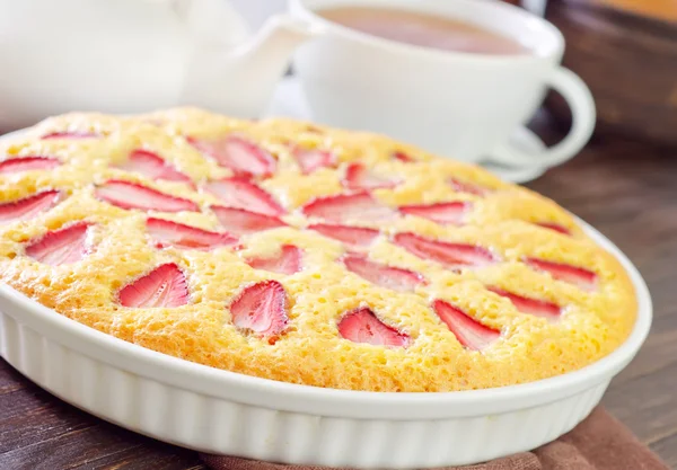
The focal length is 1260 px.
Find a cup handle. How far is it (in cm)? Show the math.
Pixel: (573, 136)
Edges: (513, 166), (589, 89)
Size in the image = √((589 - 513)² + (166 - 89)²) = 108 px
Actual size ≈ 4.2 cm
Depth = focal length · actual size / size in the image = 1260 · 4.2 / 108 = 49.0 cm
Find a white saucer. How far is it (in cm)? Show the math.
Pixel: (299, 111)
Edges: (274, 97), (545, 169)
Size in the image = √((545 - 274)² + (169 - 97)²) = 280 px
Actual size ≈ 11.5 cm
Depth = focal length · actual size / size in the image = 1260 · 11.5 / 280 = 51.8 cm
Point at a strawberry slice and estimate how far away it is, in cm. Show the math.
Pixel: (446, 251)
Edges: (393, 240), (495, 262)
Size in the image = √((495 - 393)² + (262 - 240)²) = 104 px
Actual size ≈ 3.2 cm
Depth = focal length · actual size / size in the image = 1260 · 3.2 / 104 = 38.8 cm
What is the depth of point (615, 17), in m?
0.532
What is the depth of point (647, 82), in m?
0.535
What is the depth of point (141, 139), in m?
0.403
